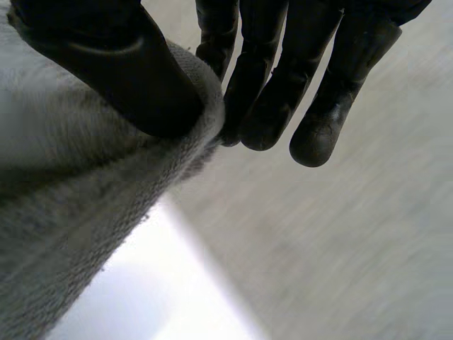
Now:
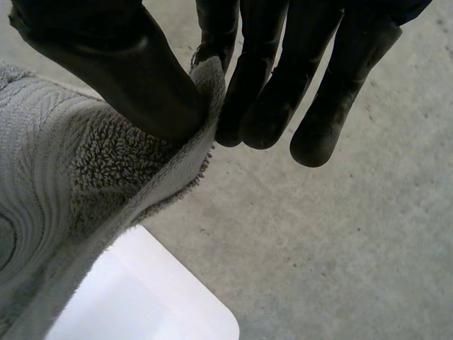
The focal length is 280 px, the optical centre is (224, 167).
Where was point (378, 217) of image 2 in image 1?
out of view
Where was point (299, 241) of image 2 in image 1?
[397, 320]
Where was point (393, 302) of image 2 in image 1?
out of view
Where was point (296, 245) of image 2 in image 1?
[392, 325]
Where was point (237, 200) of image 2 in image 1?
[315, 249]
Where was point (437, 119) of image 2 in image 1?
out of view
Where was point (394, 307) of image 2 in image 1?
out of view
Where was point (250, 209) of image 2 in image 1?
[331, 263]
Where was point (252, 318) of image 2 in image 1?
out of view
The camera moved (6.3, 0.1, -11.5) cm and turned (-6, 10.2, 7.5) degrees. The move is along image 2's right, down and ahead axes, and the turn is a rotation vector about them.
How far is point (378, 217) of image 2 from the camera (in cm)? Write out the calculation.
In image 1: out of view, so can't triangulate
Depth by eye ≈ 66.8 cm
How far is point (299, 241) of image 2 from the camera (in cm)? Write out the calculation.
In image 1: (397, 320)
Lens distortion: small
With the camera's turn undone = (397, 320) rotated by (6, -10.2, -7.5) degrees = (343, 255)
Parallax in x = 343 - 299 = 44 px
Pixels from centre = 343 - 224 = 119 px
Depth = (focal length × move right - pixels from centre × move ahead) / parallax = (280 × 6.3 - 119 × (-11.5)) / 44 = (1764 - (-1368.5)) / 44 = 3132.5 / 44 = 71.2 cm
